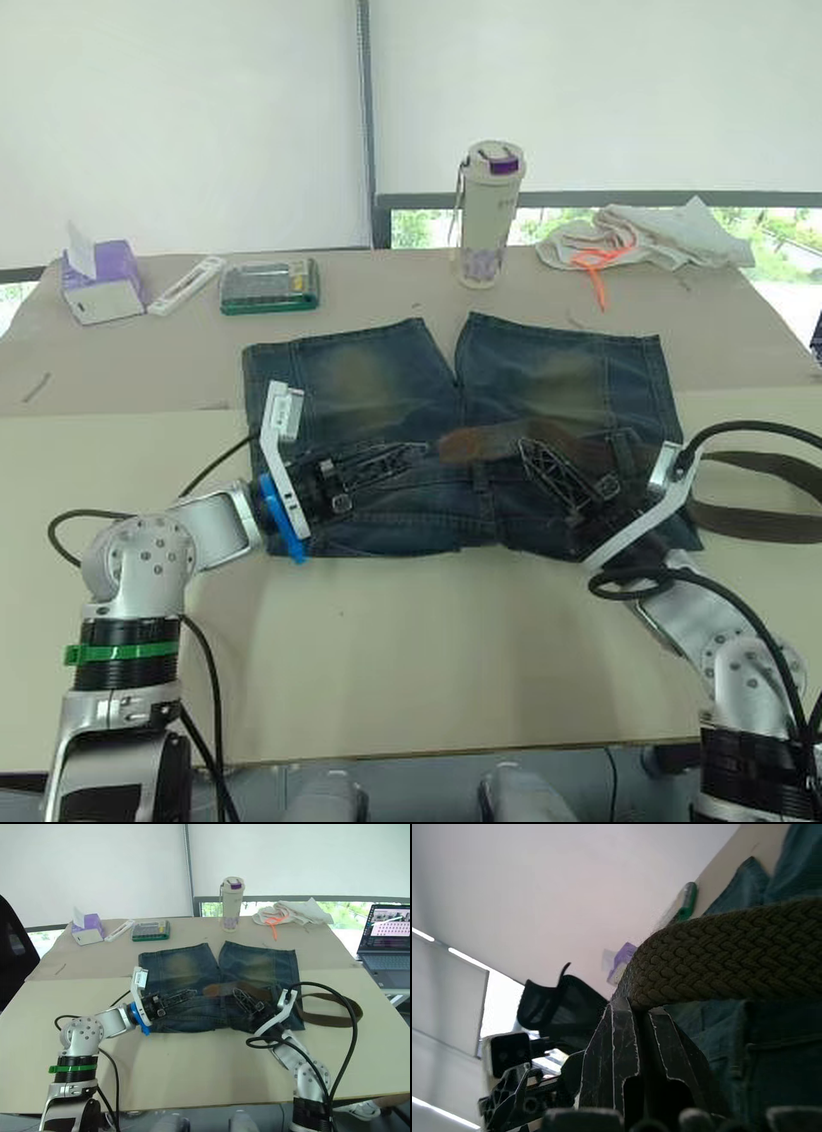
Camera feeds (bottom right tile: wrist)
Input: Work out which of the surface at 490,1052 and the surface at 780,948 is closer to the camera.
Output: surface at 780,948
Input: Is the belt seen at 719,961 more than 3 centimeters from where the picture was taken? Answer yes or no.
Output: yes
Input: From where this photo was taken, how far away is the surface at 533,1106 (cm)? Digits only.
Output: 19.1
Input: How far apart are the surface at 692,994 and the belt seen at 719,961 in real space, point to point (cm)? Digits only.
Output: 1.2
